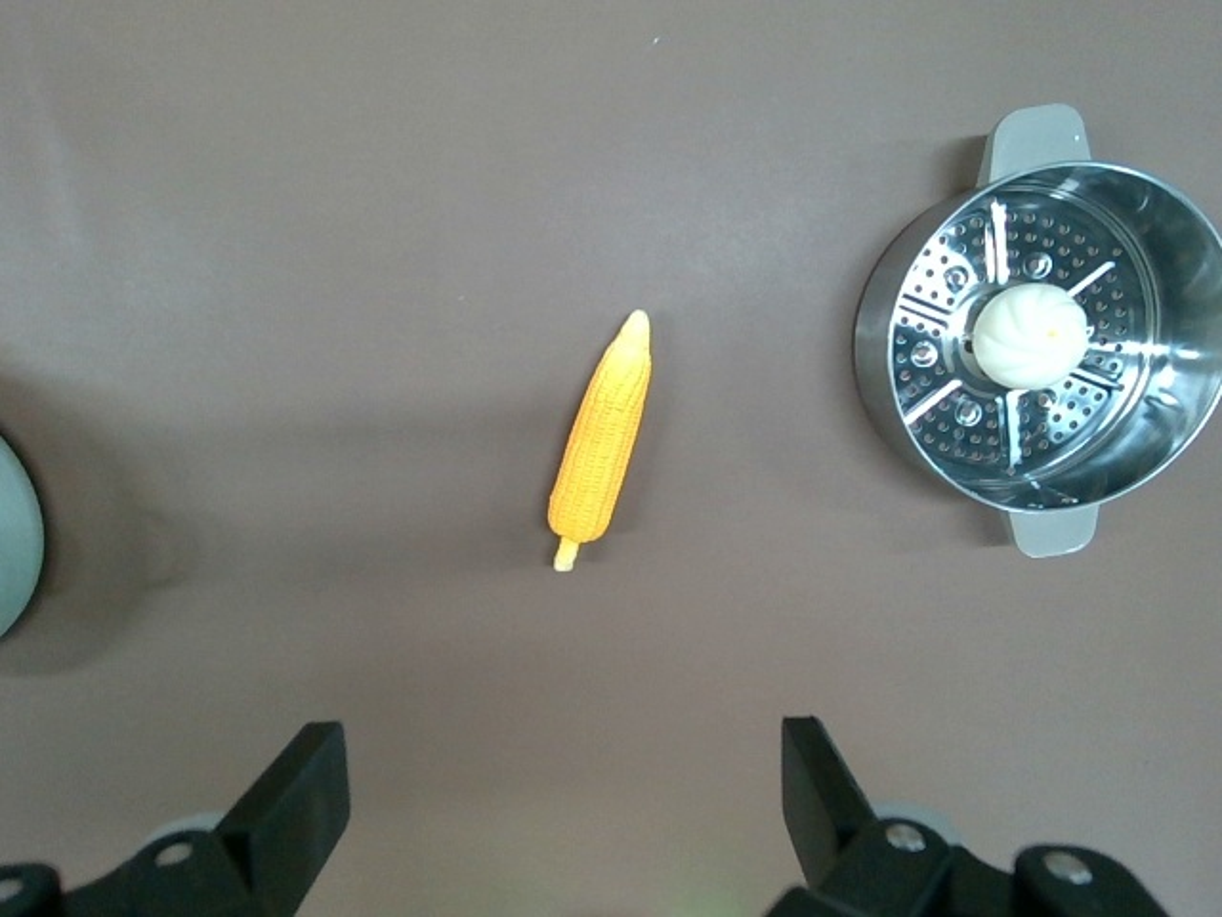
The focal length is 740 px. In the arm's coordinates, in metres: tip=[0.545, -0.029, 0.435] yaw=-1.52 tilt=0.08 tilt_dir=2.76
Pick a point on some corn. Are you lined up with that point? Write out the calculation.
Corn: pixel (600, 440)
Where the gripper would land: (612, 443)
Gap right in the picture ≈ -0.009 m
Gap up in the picture ≈ 0.002 m
Picture right, in the arm's axes = (cos(yaw), sin(yaw)) = (cos(-1.52), sin(-1.52)) = (0.051, -0.999)
Picture up, in the arm's axes = (-sin(yaw), cos(yaw)) = (0.999, 0.051)
Move = gap right * picture right + gap up * picture up = -0.009 * (0.051, -0.999) + 0.002 * (0.999, 0.051) = (0.002, 0.009) m
New position = tip + move = (0.545, -0.029) + (0.002, 0.009) = (0.547, -0.020) m
Distance to move = sqrt(0.002^2 + 0.009^2) = 0.009 m
Lined up (within 0.02 m)? 0.009 < 0.02, so yes
